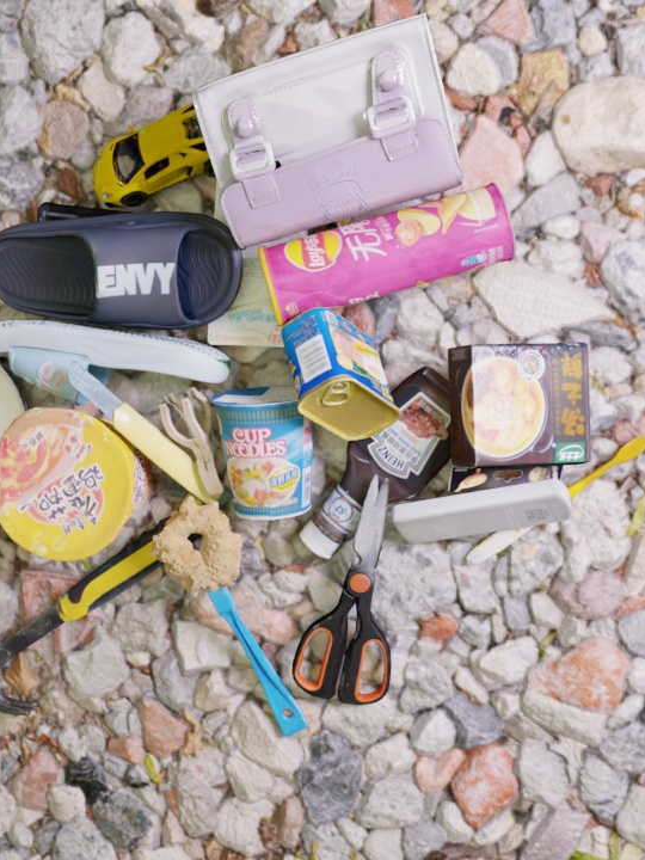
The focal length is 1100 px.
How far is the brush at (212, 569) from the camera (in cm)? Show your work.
Opposite edges: (163, 525), (307, 726)
Physical size across the view ≈ 23.2 cm
Size in the image = sqrt((307 - 163)^2 + (726 - 525)^2) = 247 px
Depth = focal length * physical size / size in the image = 1100 * 23.2 / 247 = 103.3 cm
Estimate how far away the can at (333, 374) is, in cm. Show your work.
Opposite edges: (313, 308), (358, 440)
Physical size across the view ≈ 12.1 cm
Size in the image = sqrt((358 - 313)^2 + (440 - 308)^2) = 139 px
Depth = focal length * physical size / size in the image = 1100 * 12.1 / 139 = 95.8 cm
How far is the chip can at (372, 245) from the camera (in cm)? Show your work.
Opposite edges: (267, 289), (510, 220)
Physical size across the view ≈ 21.8 cm
Size in the image = sqrt((510 - 267)^2 + (289 - 220)^2) = 253 px
Depth = focal length * physical size / size in the image = 1100 * 21.8 / 253 = 94.8 cm
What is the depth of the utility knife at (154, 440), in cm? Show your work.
Opposite edges: (67, 363), (223, 492)
Physical size across the view ≈ 18.4 cm
Size in the image = sqrt((223 - 67)^2 + (492 - 363)^2) = 202 px
Depth = focal length * physical size / size in the image = 1100 * 18.4 / 202 = 100.2 cm
